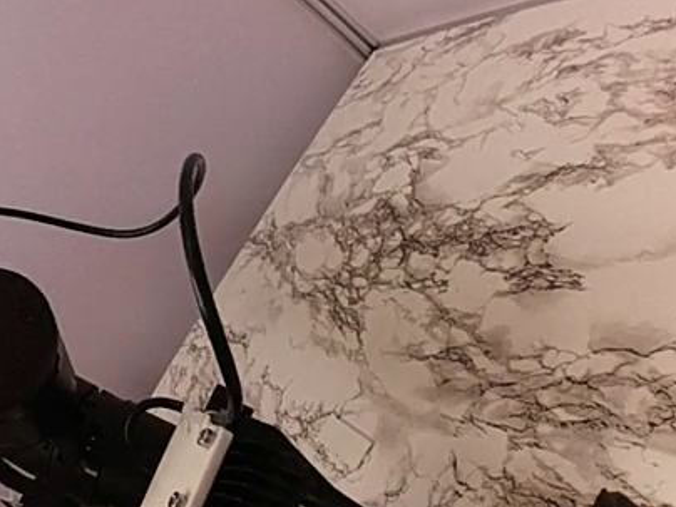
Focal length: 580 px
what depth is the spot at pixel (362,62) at Depth: 944 millimeters.
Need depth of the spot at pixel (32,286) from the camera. 193 millimeters.
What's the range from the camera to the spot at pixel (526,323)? Estimated at 362 millimeters.
